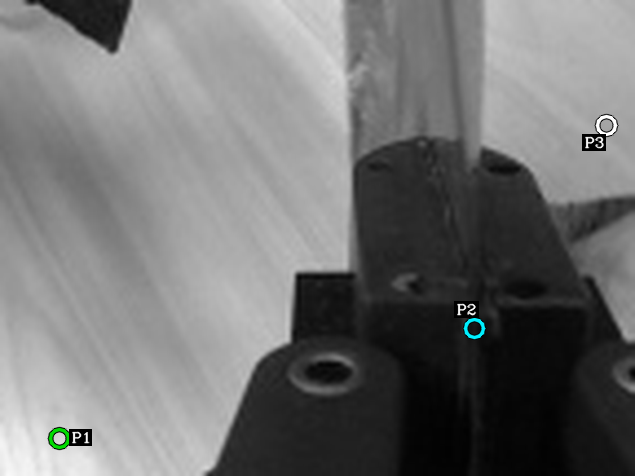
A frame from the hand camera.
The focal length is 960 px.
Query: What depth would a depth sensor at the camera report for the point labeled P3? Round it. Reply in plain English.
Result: It's 26 cm away.
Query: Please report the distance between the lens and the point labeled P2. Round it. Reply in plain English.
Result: It's roughly 8 cm from the lens.
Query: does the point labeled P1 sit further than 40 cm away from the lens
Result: nope
